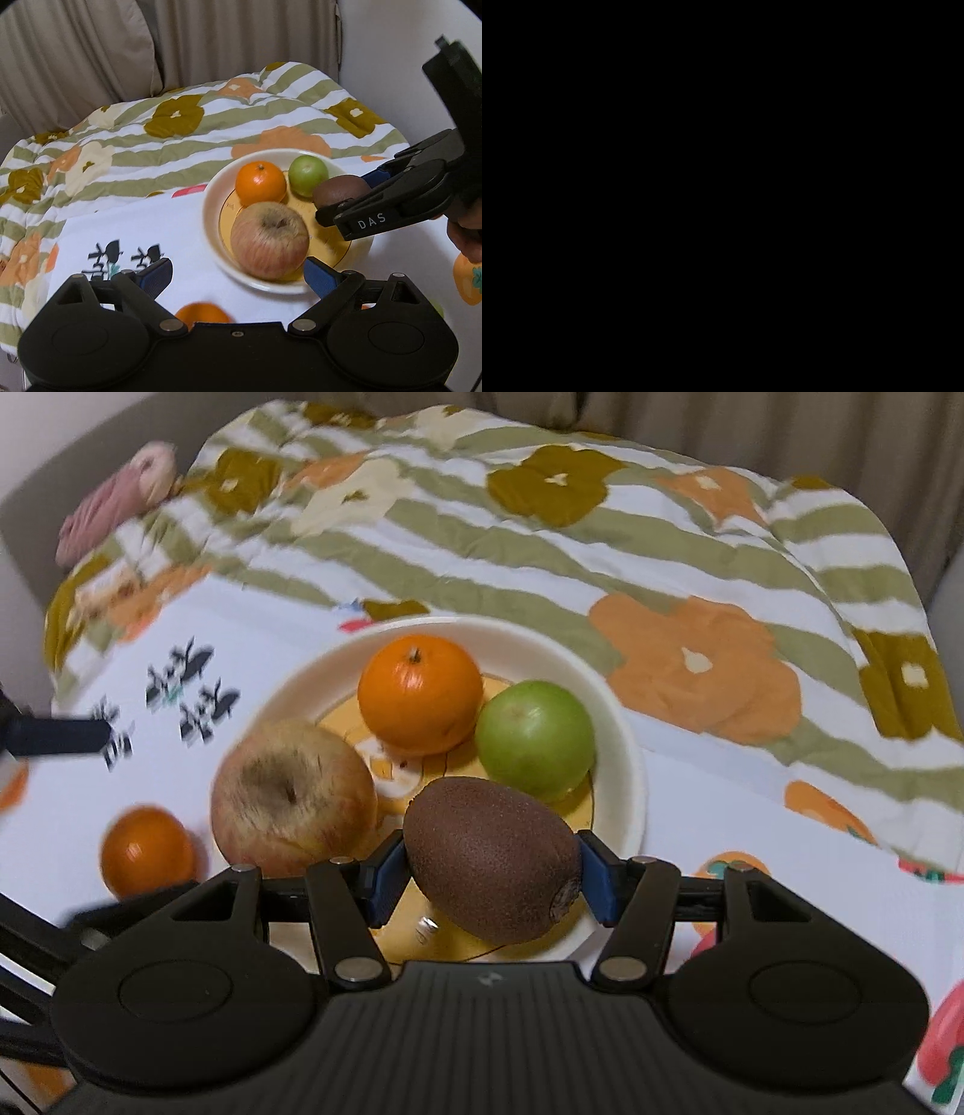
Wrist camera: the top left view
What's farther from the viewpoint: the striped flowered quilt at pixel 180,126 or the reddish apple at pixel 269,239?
The striped flowered quilt is farther.
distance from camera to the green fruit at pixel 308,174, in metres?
Roughly 0.25 m.
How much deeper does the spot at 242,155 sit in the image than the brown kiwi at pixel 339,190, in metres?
It's 0.43 m farther away.
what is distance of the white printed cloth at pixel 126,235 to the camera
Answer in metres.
Its depth is about 0.28 m.
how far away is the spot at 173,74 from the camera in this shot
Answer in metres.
It's roughly 0.99 m from the lens.
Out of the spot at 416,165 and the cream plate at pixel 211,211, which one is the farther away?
The cream plate at pixel 211,211, I'd say.
